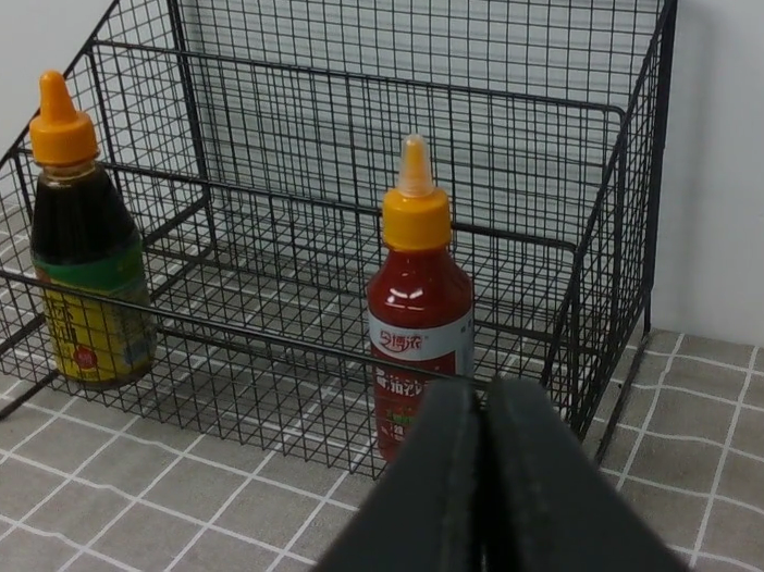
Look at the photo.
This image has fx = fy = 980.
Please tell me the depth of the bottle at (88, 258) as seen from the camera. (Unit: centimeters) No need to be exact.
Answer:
About 53 cm
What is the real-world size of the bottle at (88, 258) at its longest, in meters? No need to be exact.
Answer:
About 0.19 m
